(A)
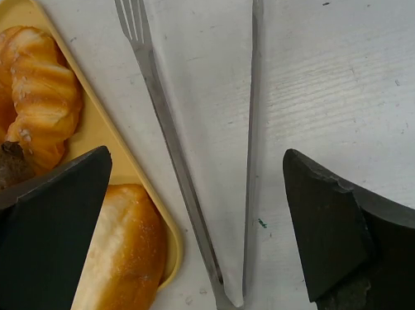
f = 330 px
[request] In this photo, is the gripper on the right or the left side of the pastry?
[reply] right
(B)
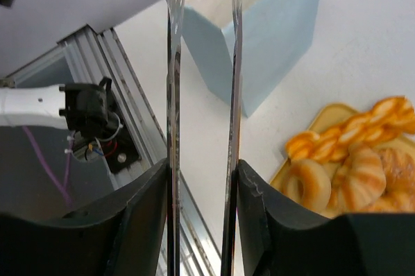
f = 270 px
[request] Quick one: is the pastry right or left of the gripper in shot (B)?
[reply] right
